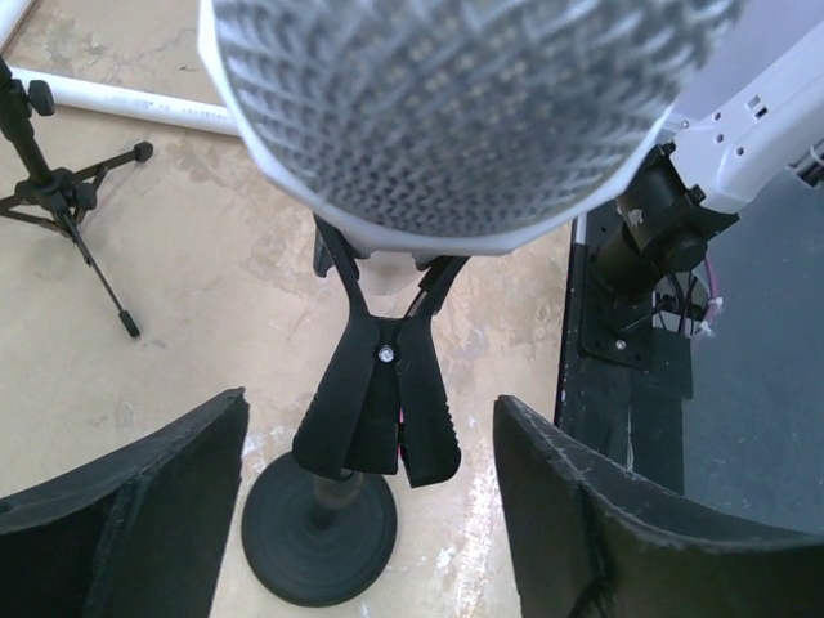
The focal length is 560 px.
How far must I push the gripper forward so the fingertips line up with the separate round-base stand at column 317, row 527? Tell me briefly.
Approximately 63 millimeters.
How should I move, left or right, to get my gripper in line with the separate round-base stand at column 317, row 527? Tell me briefly.
It's left for the separate round-base stand at column 317, row 527.
